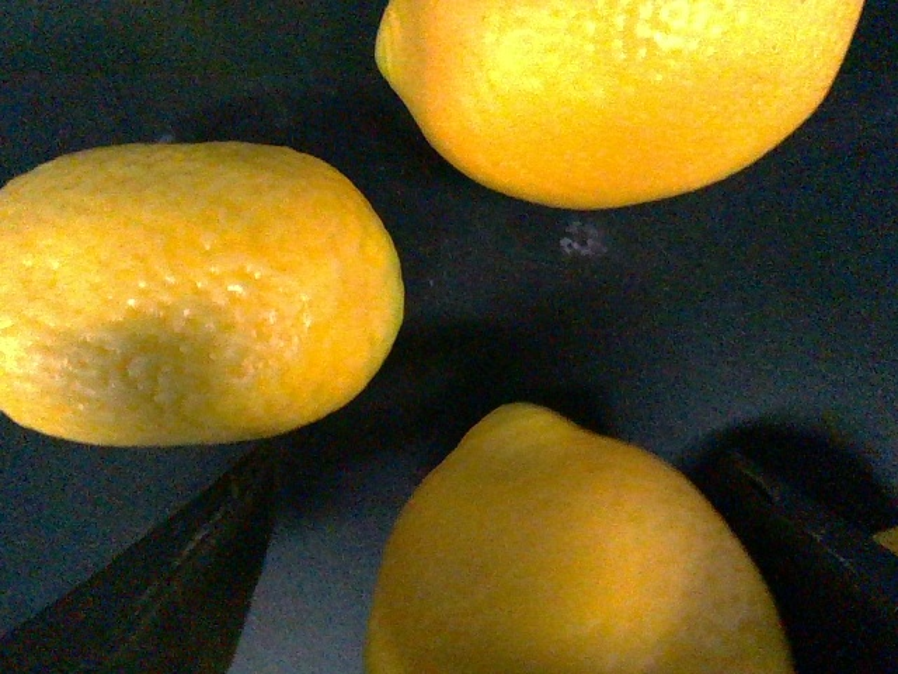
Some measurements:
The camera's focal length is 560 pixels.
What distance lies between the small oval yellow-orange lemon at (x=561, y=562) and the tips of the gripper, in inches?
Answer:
1.3
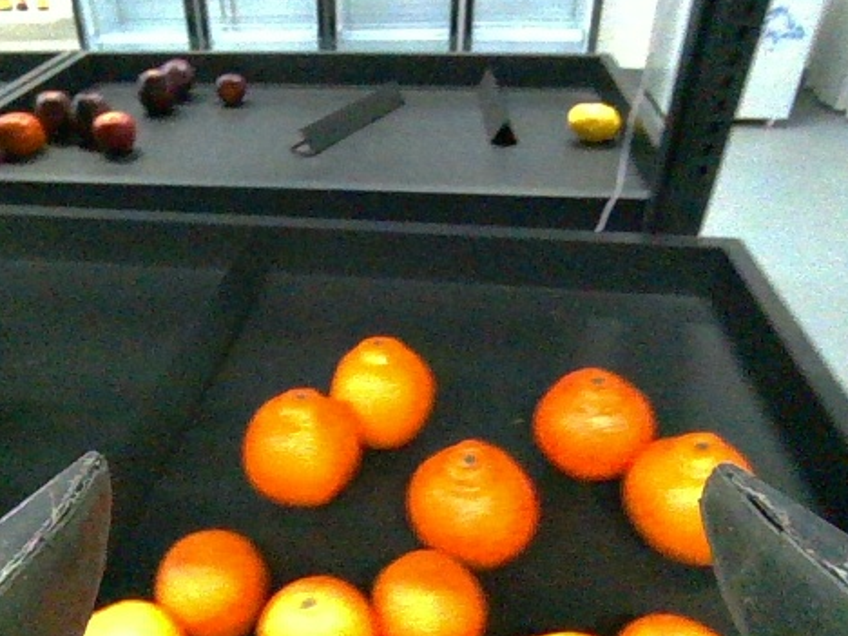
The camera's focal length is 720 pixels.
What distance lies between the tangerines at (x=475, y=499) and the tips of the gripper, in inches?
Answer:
17.4
